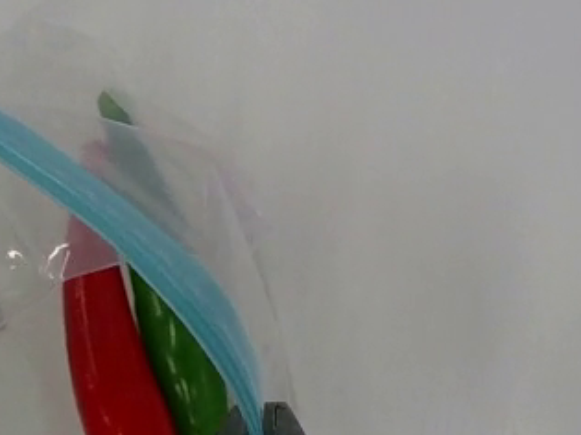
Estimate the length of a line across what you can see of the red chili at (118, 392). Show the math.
Real size ≈ 3.1 cm
Edges: (78, 406), (155, 381)
Size in pixels = √((155 - 78)² + (406 - 381)²) = 81 px
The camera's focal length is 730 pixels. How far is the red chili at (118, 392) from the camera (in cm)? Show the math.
Depth = focal length · real size / size in pixels = 730 · 3.1 / 81 = 27.9 cm
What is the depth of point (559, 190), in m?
0.342
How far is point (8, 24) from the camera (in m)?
0.365
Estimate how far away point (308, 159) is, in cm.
34.7
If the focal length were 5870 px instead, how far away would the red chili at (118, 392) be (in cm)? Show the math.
Depth = focal length · real size / size in pixels = 5870 · 3.1 / 81 = 224.7 cm
